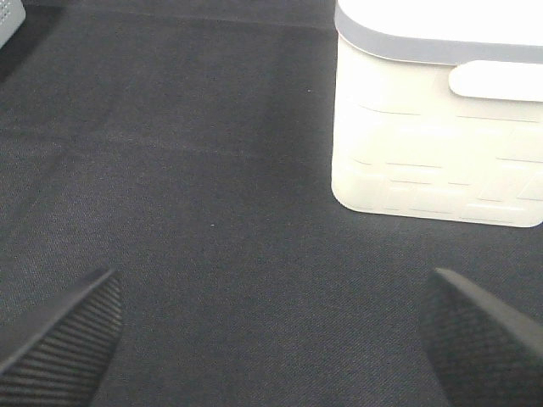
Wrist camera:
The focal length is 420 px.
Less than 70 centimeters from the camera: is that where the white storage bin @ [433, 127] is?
Yes
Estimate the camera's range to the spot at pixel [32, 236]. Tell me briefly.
Somewhere near 41.5 centimeters.
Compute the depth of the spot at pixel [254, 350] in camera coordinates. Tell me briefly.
About 34.8 centimeters from the camera.
